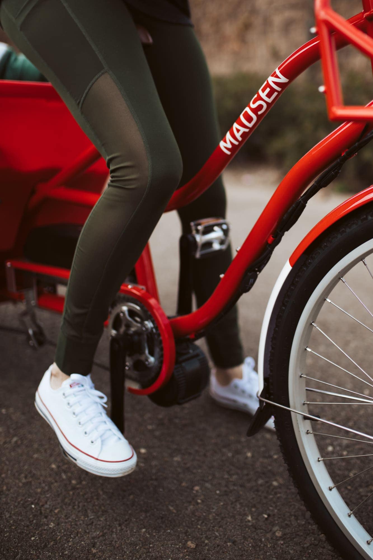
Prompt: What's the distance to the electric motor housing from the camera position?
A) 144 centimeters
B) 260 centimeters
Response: A) 144 centimeters

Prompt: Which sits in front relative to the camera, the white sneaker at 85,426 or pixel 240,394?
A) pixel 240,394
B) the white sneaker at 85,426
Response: B) the white sneaker at 85,426

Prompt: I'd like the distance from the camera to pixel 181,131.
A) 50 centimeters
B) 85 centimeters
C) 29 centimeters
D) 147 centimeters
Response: D) 147 centimeters

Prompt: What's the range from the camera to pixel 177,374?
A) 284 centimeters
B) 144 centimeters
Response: B) 144 centimeters

